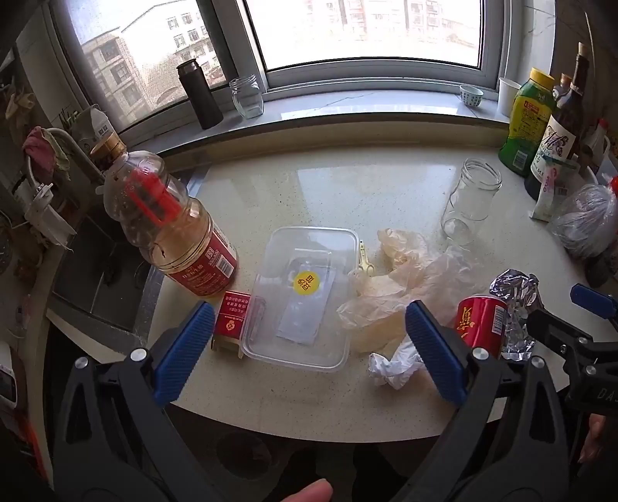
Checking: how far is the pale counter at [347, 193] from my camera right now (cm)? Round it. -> Roughly 39cm
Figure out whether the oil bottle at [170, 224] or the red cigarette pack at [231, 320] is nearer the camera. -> The oil bottle
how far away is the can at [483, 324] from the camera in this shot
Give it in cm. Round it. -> Roughly 18cm
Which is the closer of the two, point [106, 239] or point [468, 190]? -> Point [468, 190]
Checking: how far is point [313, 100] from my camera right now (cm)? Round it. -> Roughly 48cm
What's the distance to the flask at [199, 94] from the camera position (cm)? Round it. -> Roughly 43cm
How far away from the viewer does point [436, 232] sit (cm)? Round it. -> Roughly 32cm
